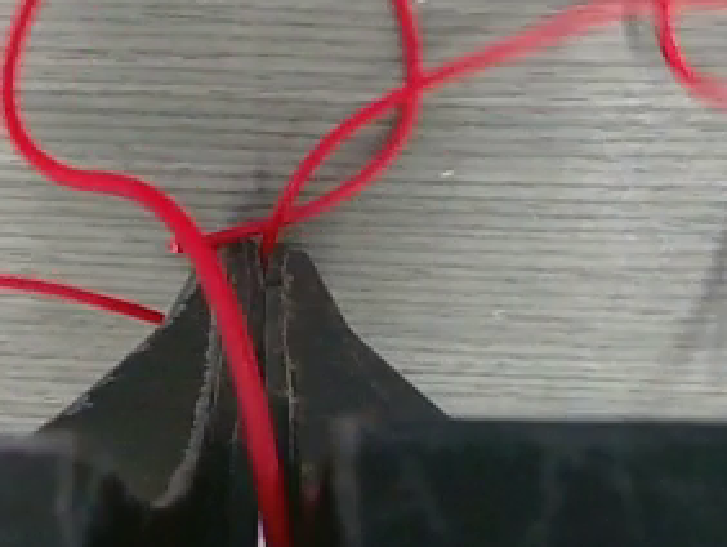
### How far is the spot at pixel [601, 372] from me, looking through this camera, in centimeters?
Around 15.9 centimeters.

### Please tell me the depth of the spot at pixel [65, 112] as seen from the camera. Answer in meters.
Around 0.142 meters.

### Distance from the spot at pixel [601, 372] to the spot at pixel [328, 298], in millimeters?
Around 54 millimeters.

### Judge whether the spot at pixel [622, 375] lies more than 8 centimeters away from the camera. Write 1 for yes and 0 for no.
1

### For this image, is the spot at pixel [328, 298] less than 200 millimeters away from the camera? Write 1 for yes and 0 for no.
1

